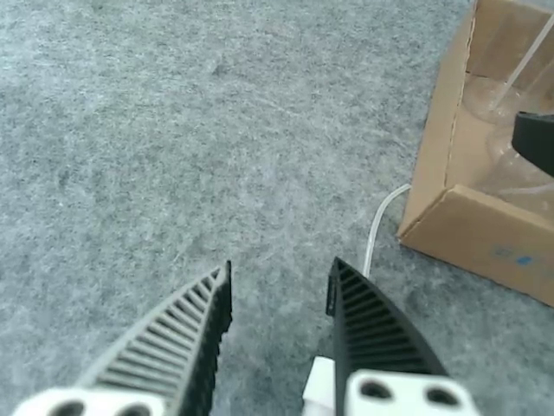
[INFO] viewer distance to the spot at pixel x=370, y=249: 18.5 centimetres
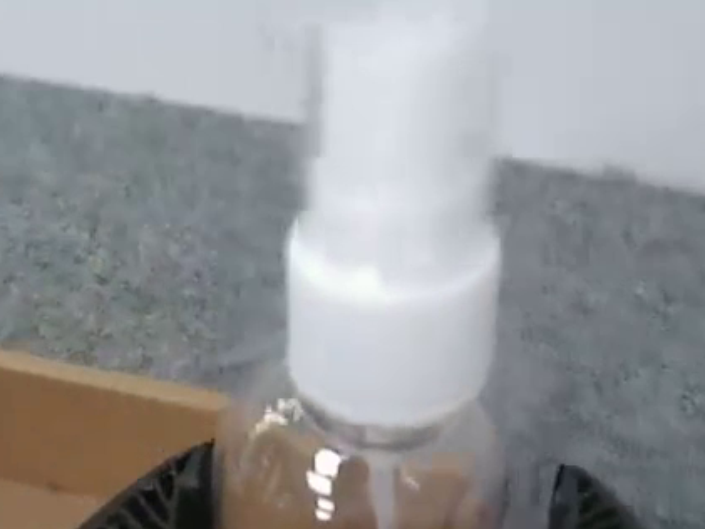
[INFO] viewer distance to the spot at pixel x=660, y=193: 29.5 centimetres
